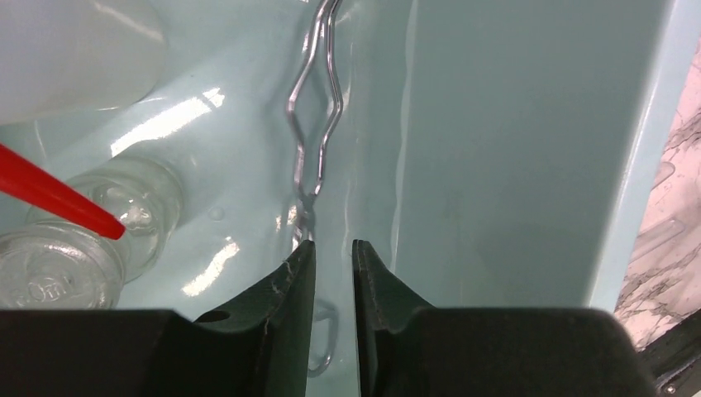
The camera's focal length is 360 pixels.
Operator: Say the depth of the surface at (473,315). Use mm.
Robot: The depth is 34 mm.
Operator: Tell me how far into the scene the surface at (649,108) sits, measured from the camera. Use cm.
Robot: Approximately 7.1 cm.
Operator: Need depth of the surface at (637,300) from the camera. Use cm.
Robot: Around 32.8 cm.
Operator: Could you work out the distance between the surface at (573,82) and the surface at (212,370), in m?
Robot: Roughly 0.096 m in a straight line.
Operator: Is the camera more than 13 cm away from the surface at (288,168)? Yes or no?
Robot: yes
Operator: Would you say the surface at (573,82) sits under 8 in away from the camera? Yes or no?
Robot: yes
